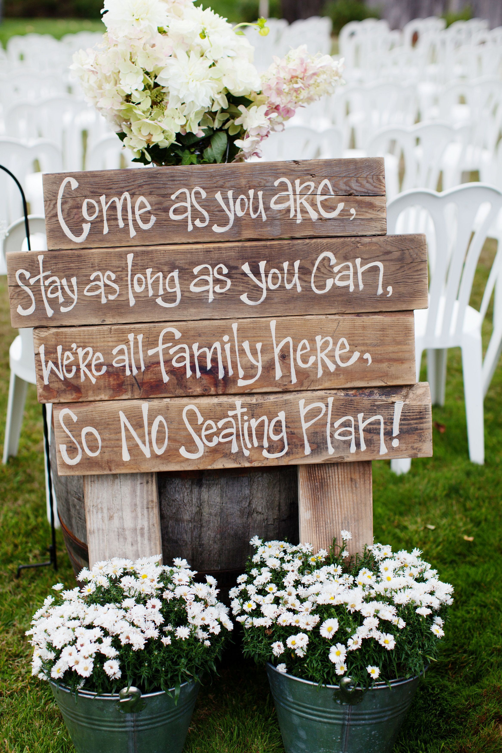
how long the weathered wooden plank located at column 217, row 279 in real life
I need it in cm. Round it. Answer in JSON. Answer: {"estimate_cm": 92}
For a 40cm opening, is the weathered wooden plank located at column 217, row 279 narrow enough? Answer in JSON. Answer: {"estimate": true}
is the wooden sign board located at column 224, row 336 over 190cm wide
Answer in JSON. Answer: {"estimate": false}
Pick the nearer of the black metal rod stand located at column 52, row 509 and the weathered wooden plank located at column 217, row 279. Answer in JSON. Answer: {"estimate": "weathered wooden plank"}
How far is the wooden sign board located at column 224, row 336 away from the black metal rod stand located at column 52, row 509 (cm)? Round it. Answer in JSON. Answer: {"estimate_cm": 98}
